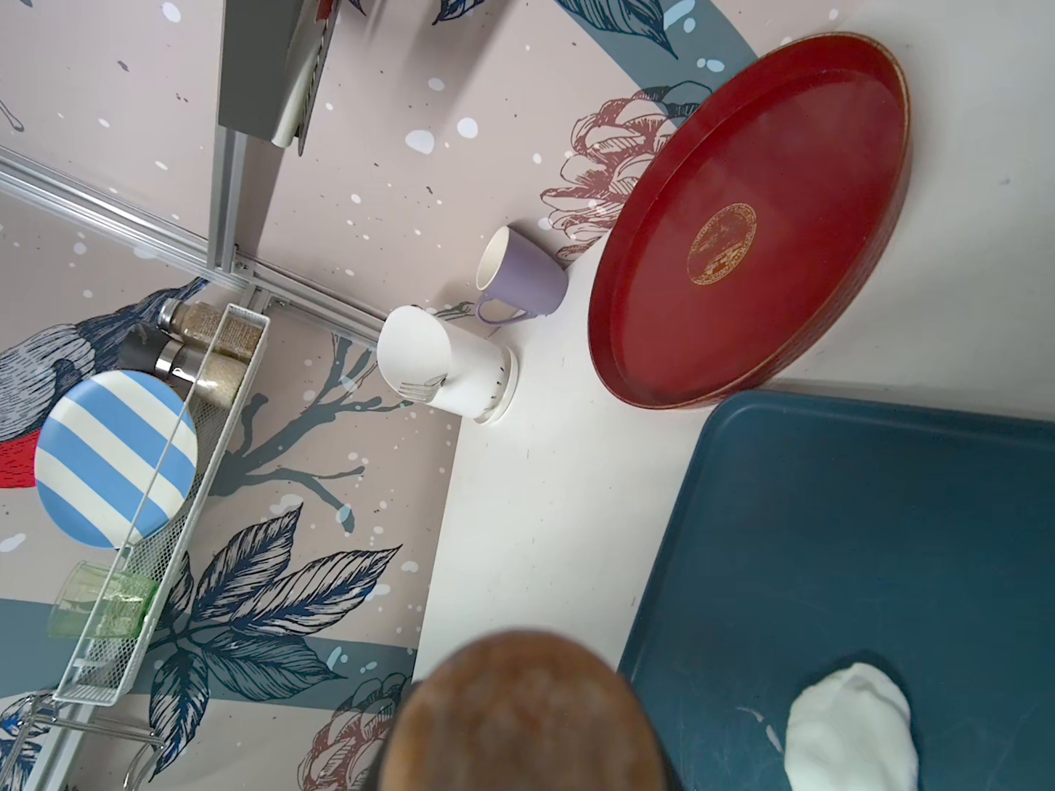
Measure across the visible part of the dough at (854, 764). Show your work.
Real size ~ 5.9 cm
Endpoints: (784, 764), (918, 764)
Size in pixels = 918 - 784 = 134 px
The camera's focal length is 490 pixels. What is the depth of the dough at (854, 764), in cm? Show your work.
Distance from the camera = focal length * real size / size in pixels = 490 * 5.9 / 134 = 21.6 cm
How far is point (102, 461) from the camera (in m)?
0.592
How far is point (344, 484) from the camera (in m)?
0.779
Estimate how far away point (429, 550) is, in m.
0.825
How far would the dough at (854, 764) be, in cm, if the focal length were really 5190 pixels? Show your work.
Distance from the camera = focal length * real size / size in pixels = 5190 * 5.9 / 134 = 228.5 cm
